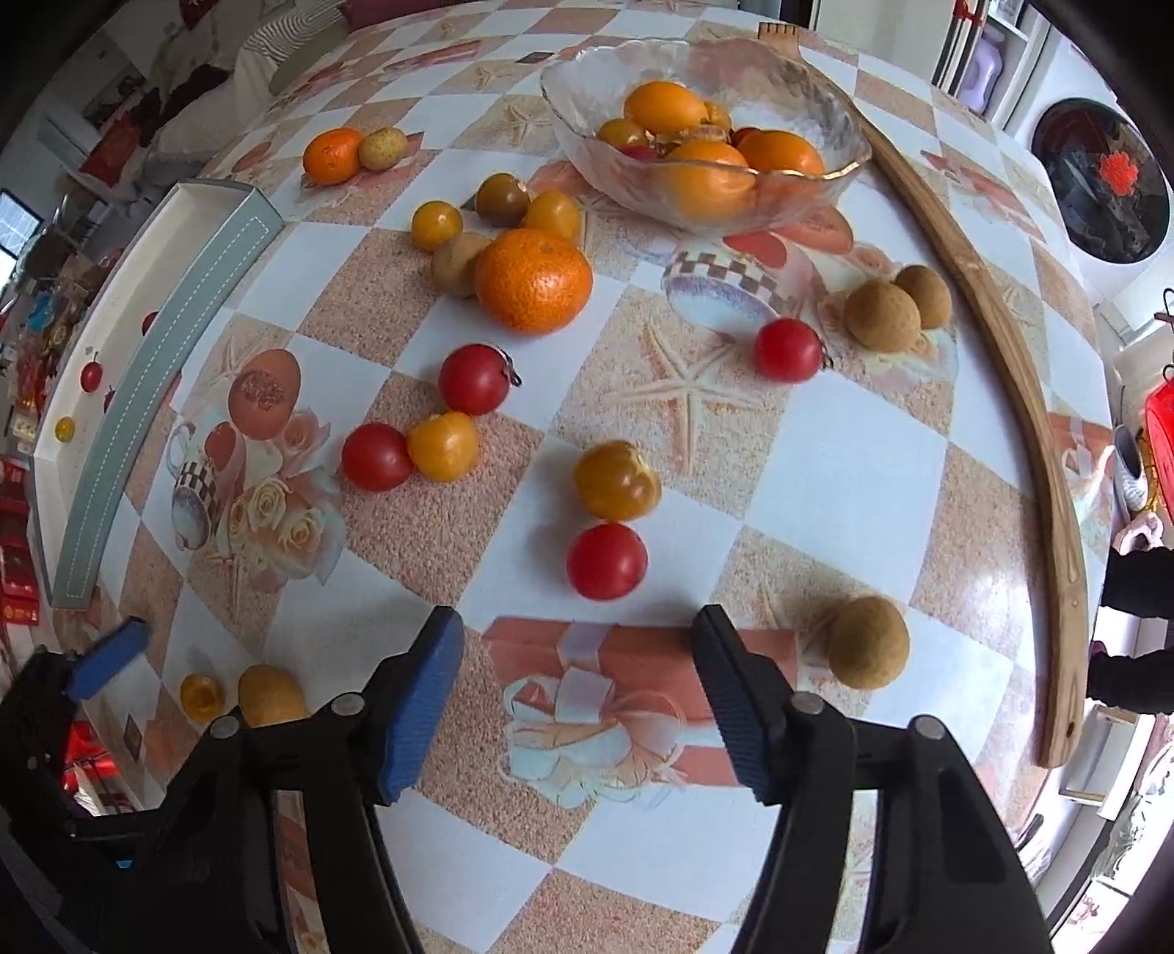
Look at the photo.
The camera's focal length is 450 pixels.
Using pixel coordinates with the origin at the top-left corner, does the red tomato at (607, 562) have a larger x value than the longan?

no

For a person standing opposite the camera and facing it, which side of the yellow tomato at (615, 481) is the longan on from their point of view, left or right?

left

